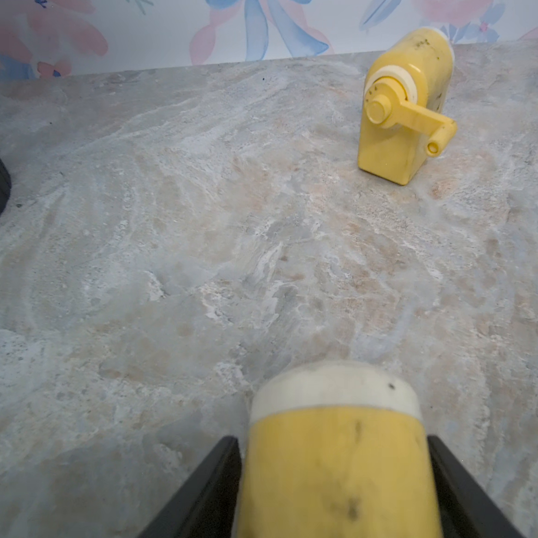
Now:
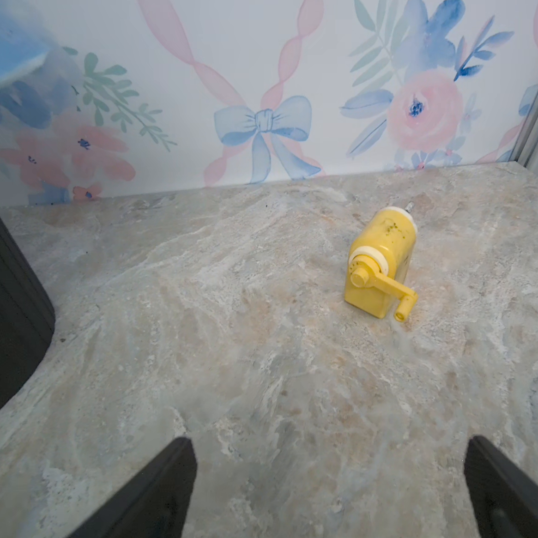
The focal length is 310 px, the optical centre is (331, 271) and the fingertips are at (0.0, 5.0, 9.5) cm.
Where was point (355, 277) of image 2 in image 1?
[374, 106]
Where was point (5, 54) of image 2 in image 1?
out of view
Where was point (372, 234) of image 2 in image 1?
[397, 49]
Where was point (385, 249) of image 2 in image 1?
[414, 69]
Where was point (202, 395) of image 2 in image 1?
[183, 260]
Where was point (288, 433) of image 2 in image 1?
[289, 298]
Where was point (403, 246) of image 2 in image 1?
[437, 71]
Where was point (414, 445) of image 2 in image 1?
[447, 312]
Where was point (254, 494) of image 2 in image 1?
[246, 358]
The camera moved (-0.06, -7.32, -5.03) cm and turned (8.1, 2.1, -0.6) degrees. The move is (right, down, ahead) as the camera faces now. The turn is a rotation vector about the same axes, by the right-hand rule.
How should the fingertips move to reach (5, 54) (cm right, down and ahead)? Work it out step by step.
Match in image 1: out of view, so can't triangulate
Depth by eye: about 16.1 cm
Right of the camera: about -16.9 cm
Down from the camera: about -10.6 cm
Offset = (right, down, depth) - fingertips = (-16.9, -10.6, 16.1) - (0.0, 5.0, 9.5) = (-16.9, -15.6, 6.6) cm
Would the fingertips close on that exact spot? no
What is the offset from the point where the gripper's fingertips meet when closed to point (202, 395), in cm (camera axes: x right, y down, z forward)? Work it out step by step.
Match in image 1: (183, 260)
Lens distortion: small, but non-square pixels can throw off triangulation
Depth by eye: about 24.9 cm
Right of the camera: about -10.4 cm
Down from the camera: about 9.3 cm
Offset = (right, down, depth) - fingertips = (-10.4, 9.3, 24.9) - (0.0, 5.0, 9.5) = (-10.4, 4.3, 15.4) cm
Would the fingertips close on that exact spot? no
